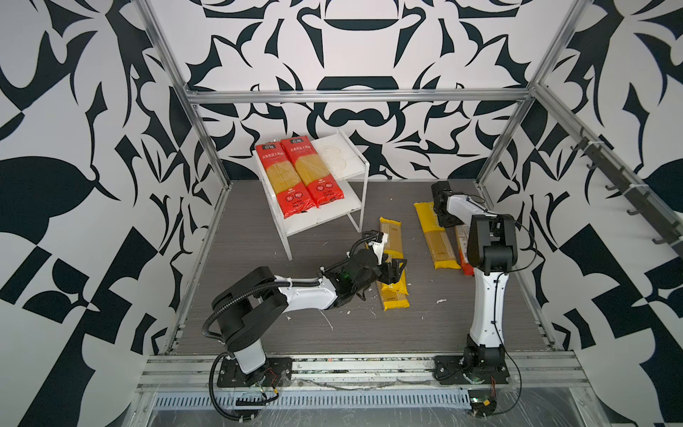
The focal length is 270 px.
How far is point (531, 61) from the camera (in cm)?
89.1
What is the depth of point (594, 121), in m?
0.727
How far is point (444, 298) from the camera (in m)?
0.894
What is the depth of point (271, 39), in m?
0.834
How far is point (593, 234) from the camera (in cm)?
71.7
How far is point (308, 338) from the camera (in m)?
0.823
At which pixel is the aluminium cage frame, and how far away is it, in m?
(662, 208), 0.560 m
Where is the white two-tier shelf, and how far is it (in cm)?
(349, 165), 81.6 cm
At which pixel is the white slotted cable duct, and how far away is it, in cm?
(425, 399), 71.8 cm
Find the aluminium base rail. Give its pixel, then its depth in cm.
(160, 372), 76.5 cm
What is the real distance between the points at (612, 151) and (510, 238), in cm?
36.0
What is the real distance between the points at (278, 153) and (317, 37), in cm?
38.0
